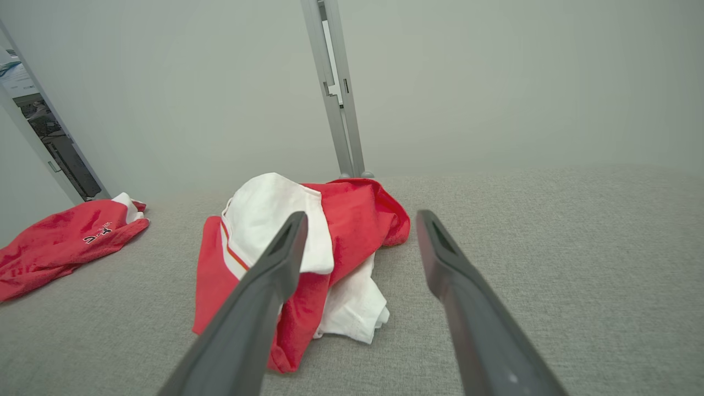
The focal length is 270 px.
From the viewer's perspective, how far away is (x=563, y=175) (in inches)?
14.69

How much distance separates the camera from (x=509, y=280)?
0.763 ft

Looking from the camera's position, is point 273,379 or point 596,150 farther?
point 596,150

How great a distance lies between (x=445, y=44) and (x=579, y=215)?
479 mm

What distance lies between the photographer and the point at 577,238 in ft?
0.851

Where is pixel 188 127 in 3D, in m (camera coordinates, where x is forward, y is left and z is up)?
(0.823, 0.504, 0.212)

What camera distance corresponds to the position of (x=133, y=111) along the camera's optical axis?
82.7 centimetres

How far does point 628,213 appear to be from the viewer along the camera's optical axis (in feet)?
0.921

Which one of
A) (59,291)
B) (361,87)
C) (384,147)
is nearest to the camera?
(59,291)

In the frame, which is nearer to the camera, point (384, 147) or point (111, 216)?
point (111, 216)

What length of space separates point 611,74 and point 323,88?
65.0 centimetres

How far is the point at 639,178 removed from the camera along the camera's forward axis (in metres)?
0.337

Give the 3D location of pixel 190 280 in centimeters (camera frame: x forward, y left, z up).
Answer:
(30.4, 18.3, -9.5)

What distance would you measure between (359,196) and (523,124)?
0.570 meters

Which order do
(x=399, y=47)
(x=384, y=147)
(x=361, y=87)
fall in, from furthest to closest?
1. (x=384, y=147)
2. (x=361, y=87)
3. (x=399, y=47)

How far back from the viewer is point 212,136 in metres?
0.825

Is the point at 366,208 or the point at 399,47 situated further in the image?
the point at 399,47

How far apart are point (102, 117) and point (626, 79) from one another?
144.4 centimetres

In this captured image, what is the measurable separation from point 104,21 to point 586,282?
1135 millimetres

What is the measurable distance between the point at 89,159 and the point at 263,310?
1.299 meters

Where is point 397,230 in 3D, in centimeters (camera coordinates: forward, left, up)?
(28.8, -4.7, -3.6)

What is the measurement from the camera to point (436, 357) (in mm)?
191

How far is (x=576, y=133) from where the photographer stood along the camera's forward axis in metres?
0.636
